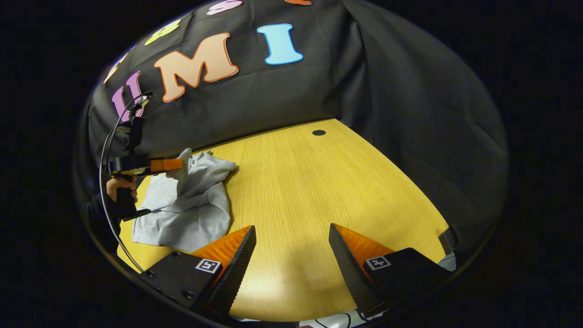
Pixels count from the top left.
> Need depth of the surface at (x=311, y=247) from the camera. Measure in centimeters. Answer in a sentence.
Along the camera's viewing axis, the surface at (x=311, y=247) is 22.3 cm out.
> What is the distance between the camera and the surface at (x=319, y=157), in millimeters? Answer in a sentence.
Along the camera's viewing axis, the surface at (x=319, y=157) is 443 mm out.
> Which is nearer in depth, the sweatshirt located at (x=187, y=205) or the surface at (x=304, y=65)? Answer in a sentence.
Measured from the camera, the closer of the sweatshirt located at (x=187, y=205) and the surface at (x=304, y=65) is the sweatshirt located at (x=187, y=205).
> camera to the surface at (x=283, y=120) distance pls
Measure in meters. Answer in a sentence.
From the viewpoint of this photo, the surface at (x=283, y=120) is 0.655 m away.
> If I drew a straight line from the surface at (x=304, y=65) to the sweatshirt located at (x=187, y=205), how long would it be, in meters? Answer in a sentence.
A string stretched from the surface at (x=304, y=65) to the sweatshirt located at (x=187, y=205) would measure 0.738 m.
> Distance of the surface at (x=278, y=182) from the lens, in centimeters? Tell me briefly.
The surface at (x=278, y=182) is at a depth of 38.2 cm.
